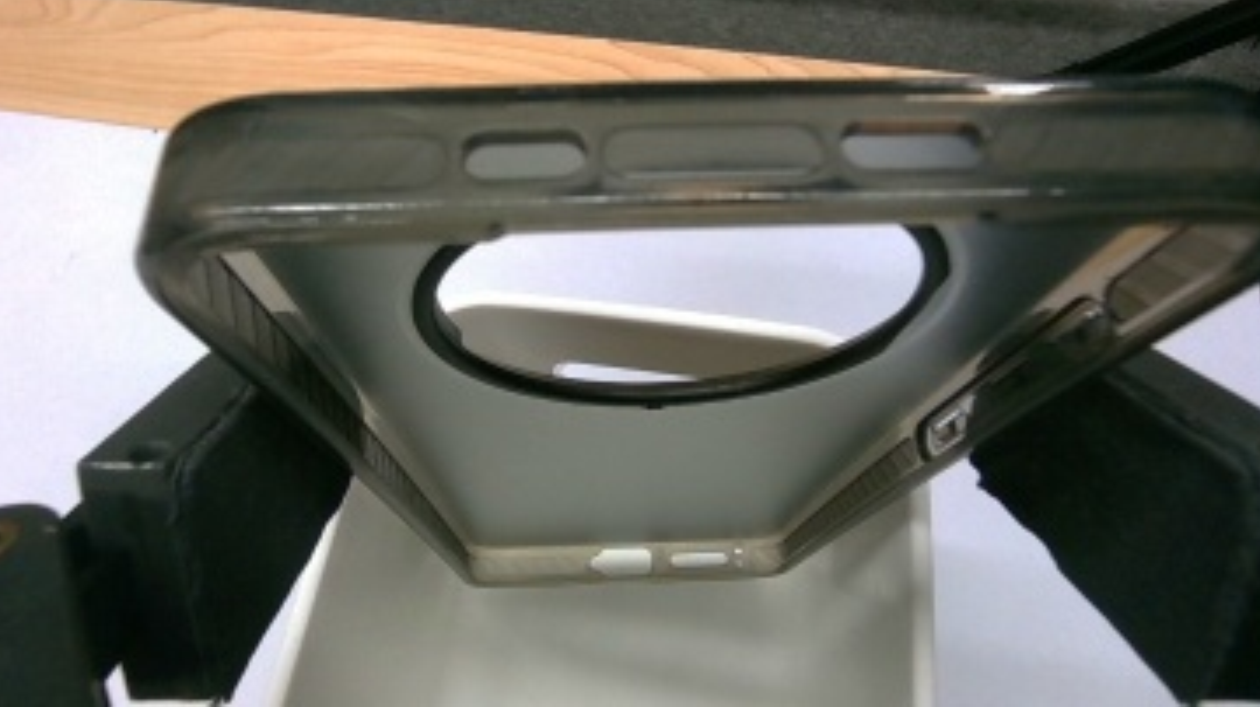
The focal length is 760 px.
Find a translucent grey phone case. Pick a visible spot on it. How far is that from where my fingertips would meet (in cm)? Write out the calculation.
Where the fingertips would meet: at (656, 345), depth ~ 11.2 cm
Translucent grey phone case: at (1100, 201), depth ~ 4.6 cm
Ahead = object depth - fingertip depth = 4.6 - 11.2 = -6.6 cm
Right of the fingertips ~ 2.2 cm
Down from the fingertips ~ -1.4 cm
Straight-line distance = sqrt(ahead**2 + right**2 + down**2) = sqrt((-6.6)**2 + 2.2**2 + (-1.4)**2) = 7.1 cm
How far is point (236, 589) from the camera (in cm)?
7.2
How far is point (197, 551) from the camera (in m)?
0.066
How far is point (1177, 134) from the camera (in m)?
0.047
